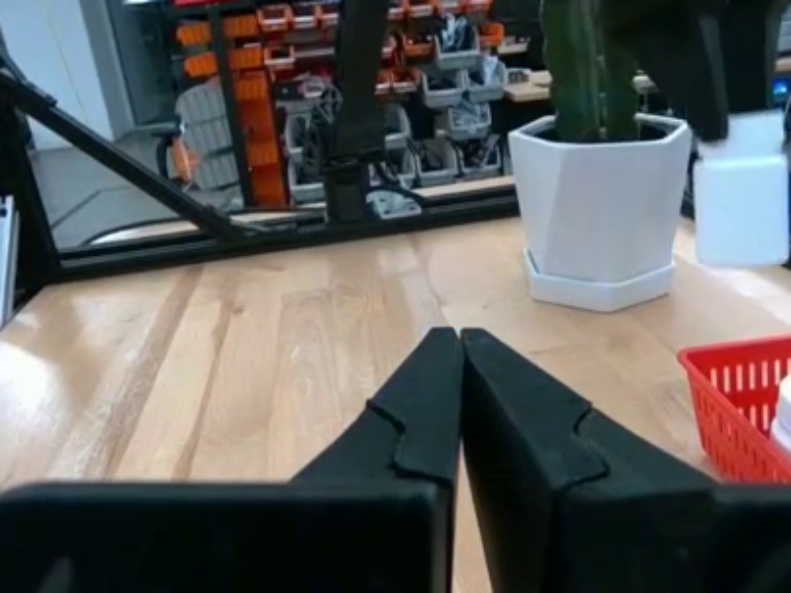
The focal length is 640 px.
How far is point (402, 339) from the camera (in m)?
0.508
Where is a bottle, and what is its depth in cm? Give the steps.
Pixel: (739, 165)
Endpoints: (741, 114), (741, 265)
Size in pixels = 265 − 114 = 151 px
Physical size ≈ 7.0 cm
Depth = focal length × physical size / size in pixels = 640 × 7.0 / 151 = 29.7 cm
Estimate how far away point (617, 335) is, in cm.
47.6
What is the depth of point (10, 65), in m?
0.666
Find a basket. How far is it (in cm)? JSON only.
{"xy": [735, 370], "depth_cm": 32.6}
